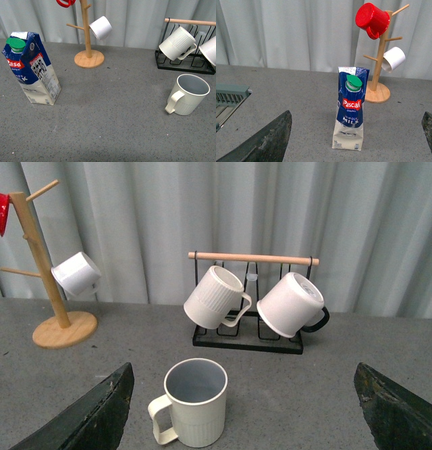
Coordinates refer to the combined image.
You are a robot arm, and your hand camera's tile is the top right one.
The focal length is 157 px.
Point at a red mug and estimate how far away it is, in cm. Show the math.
Pixel: (372, 19)
Edges: (360, 7), (385, 30)
Size in the image = √((385 − 360)² + (30 − 7)²) = 34 px
Actual size ≈ 9.2 cm
Depth = focal length × actual size ÷ size in the image = 157 × 9.2 ÷ 34 = 42.5 cm
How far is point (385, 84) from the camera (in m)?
0.667
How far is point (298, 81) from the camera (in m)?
0.646
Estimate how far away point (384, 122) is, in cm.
47.9
